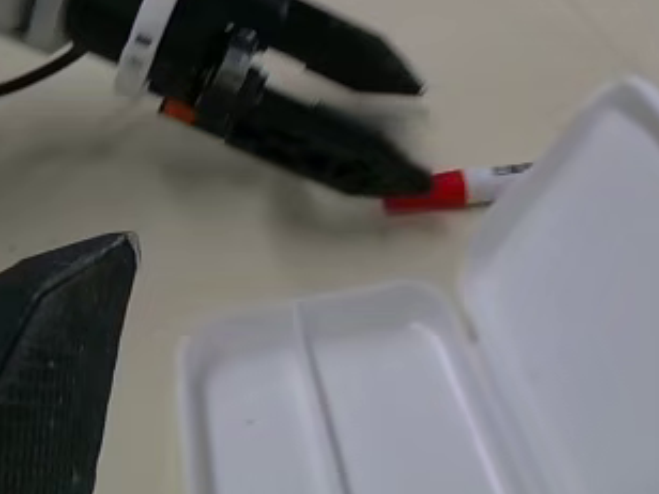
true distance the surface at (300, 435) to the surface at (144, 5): 15.8 cm
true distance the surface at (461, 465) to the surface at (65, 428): 20.9 cm
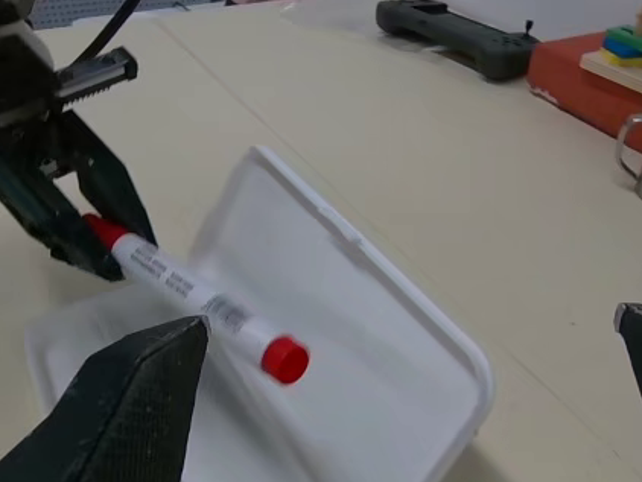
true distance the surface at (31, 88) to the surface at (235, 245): 12.5 cm
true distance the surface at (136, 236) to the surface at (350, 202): 25.2 cm
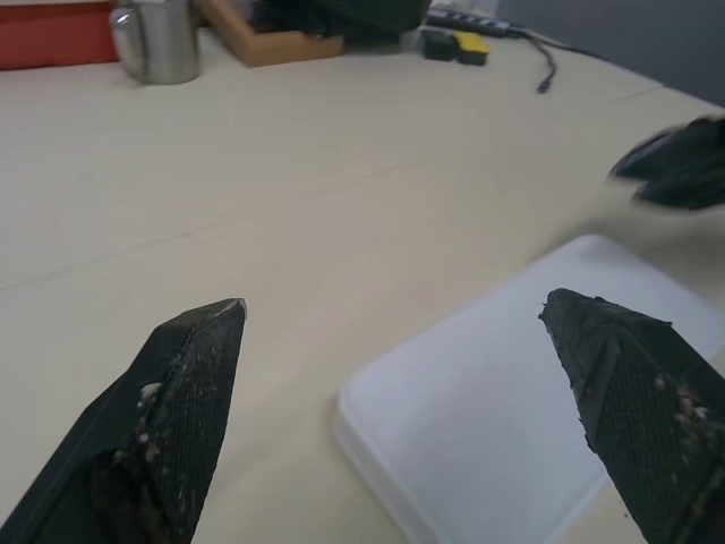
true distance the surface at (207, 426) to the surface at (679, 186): 25.6 cm
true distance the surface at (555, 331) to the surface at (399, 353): 10.6 cm
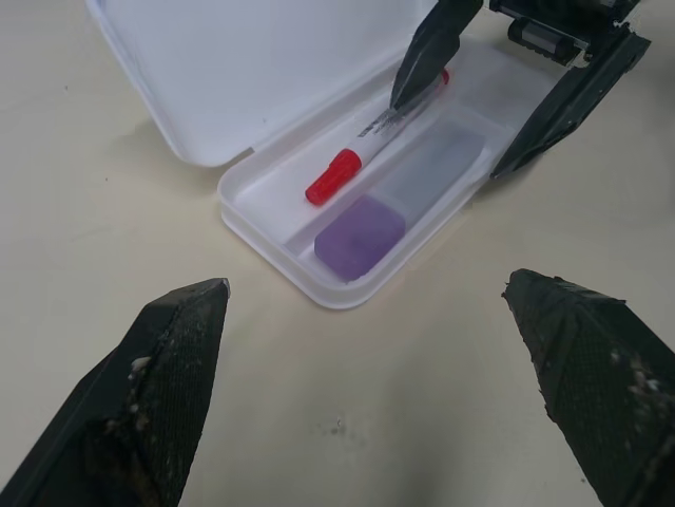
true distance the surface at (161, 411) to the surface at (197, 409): 1.7 cm
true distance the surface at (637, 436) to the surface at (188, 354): 7.4 cm
